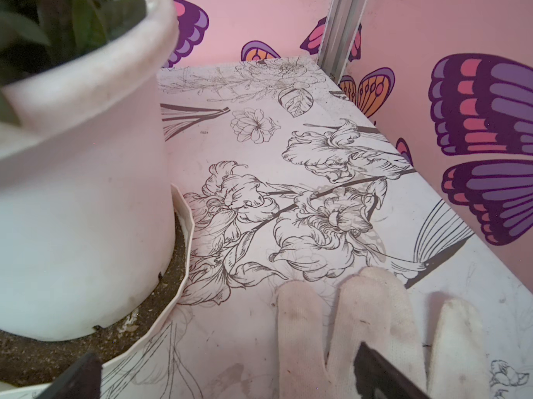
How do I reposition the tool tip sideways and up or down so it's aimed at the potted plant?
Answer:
6.5 cm to the left and 5.0 cm up should do it.
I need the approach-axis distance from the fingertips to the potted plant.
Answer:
Approx. 1.3 cm.
